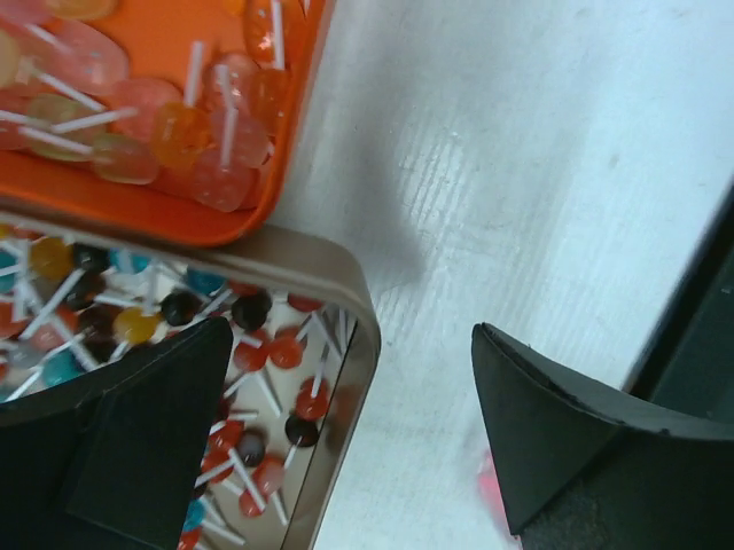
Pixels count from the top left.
Operator: What lateral correction lines the TCP up with the orange tray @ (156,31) (millimetres)?
Robot: Just about 68 mm to the left.
Operator: Would the orange tray remain out ahead of the end effector after it moves 190 mm forward? Write 1 for yes and 0 for no.
Robot: 0
